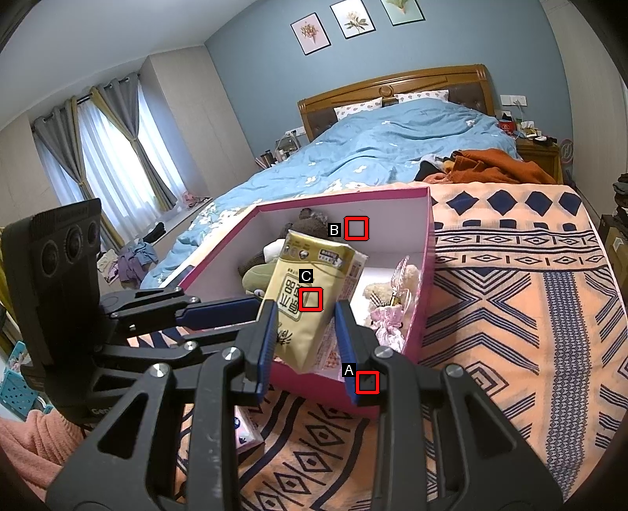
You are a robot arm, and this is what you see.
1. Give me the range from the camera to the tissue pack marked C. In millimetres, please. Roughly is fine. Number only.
124
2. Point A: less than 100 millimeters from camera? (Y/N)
Y
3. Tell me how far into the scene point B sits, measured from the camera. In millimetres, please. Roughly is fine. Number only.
348
